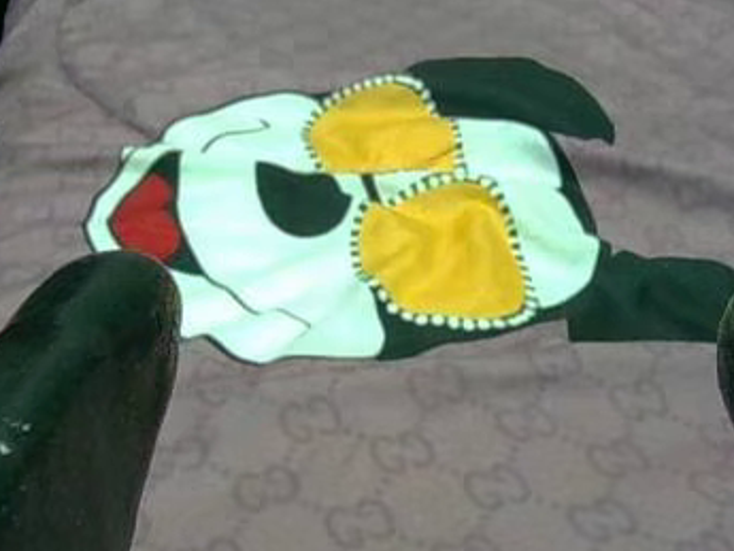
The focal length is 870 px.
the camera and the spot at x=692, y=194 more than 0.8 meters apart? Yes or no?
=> no
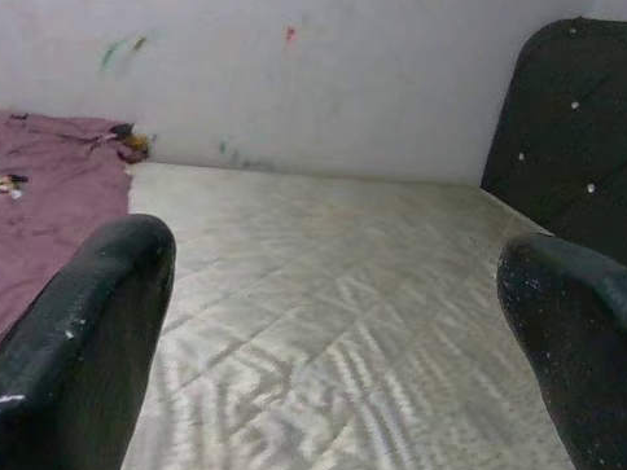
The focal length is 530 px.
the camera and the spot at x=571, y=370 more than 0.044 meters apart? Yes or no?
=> yes
